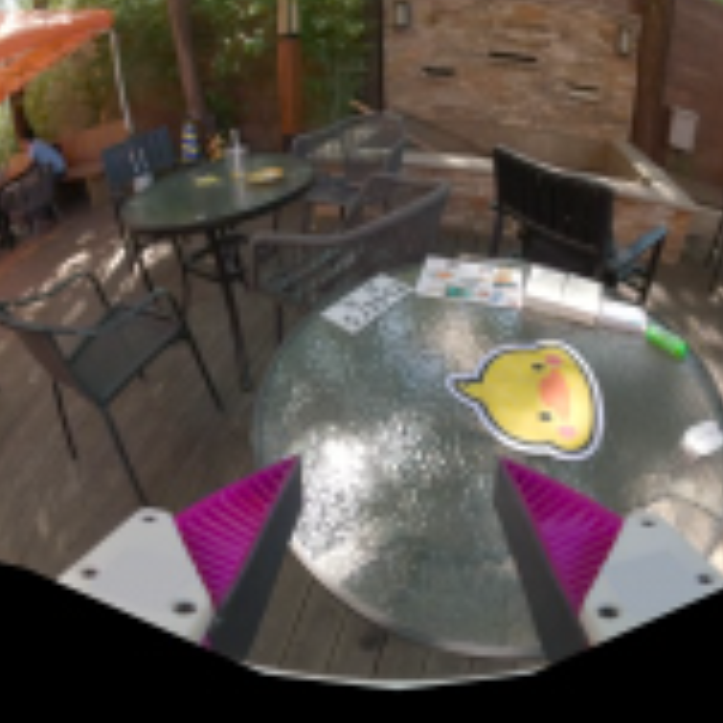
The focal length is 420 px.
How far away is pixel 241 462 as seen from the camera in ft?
4.54

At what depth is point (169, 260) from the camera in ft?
8.18

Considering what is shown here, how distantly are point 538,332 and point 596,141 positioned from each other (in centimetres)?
381.6

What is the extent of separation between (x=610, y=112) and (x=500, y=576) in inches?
171.64

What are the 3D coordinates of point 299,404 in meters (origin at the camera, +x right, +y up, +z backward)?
(-0.090, -0.063, -0.599)

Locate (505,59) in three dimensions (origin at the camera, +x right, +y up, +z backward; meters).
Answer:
(1.330, 2.845, -3.050)

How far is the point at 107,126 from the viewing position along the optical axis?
3.31 m

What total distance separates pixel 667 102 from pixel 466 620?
16.006 ft

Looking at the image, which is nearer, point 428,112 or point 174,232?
point 174,232

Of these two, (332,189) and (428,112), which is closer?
(332,189)

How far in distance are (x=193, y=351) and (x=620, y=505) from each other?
1269 mm

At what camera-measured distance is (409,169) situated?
94.31 inches

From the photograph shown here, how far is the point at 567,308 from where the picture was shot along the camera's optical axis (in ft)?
2.32

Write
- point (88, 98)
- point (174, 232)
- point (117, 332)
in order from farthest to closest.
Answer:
point (88, 98)
point (117, 332)
point (174, 232)

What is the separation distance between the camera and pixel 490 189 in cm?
231.9

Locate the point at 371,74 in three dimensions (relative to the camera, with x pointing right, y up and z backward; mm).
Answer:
(40, 2783, -3401)

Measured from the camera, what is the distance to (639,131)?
2965 mm

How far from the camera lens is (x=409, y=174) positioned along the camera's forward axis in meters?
2.42

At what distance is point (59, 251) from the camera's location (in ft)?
9.13

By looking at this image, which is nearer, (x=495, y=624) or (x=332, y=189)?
(x=495, y=624)

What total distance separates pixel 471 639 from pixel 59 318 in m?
2.58

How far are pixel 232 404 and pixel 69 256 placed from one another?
236.9 centimetres

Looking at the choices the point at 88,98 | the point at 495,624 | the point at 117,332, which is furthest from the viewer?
the point at 88,98
